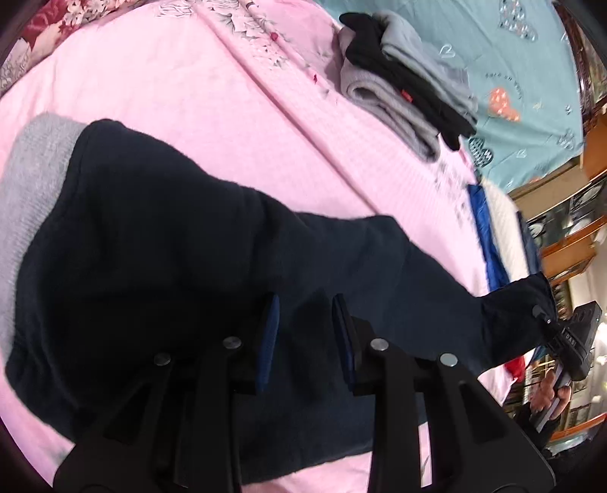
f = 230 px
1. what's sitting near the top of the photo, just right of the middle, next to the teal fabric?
a pile of folded grey and black clothes
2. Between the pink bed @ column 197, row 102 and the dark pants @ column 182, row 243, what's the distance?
12.2 cm
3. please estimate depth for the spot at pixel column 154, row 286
9.1 cm
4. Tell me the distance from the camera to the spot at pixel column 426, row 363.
6.8 cm
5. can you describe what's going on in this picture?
a dark garment with a grey band is spread out on a bed with pink bedding, and black gripper jaws are reaching in from the bottom edge. another gripper, held by a hand, is at the far end of the garment on the right. there are also some folded clothes further back and a busy, cluttered area off to the right.
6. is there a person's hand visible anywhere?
yes, there's a hand on the right side.
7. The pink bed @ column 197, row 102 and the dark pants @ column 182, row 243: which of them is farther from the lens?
The pink bed
